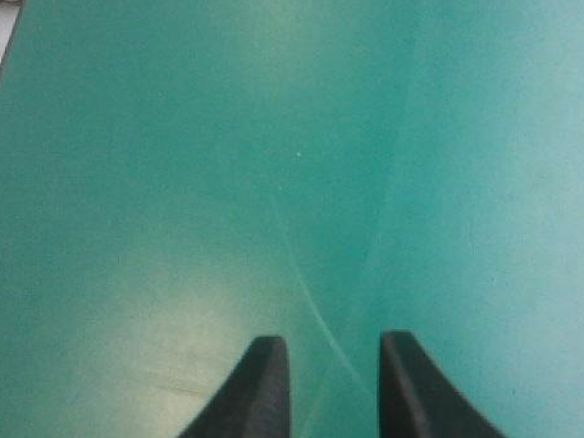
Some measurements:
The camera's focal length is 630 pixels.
Compared with the jaws, the teal-green cover @ (498,129) is off to the right.
The along-axis distance from the fingertips to the teal-green cover @ (498,129) works out to 134 millimetres.
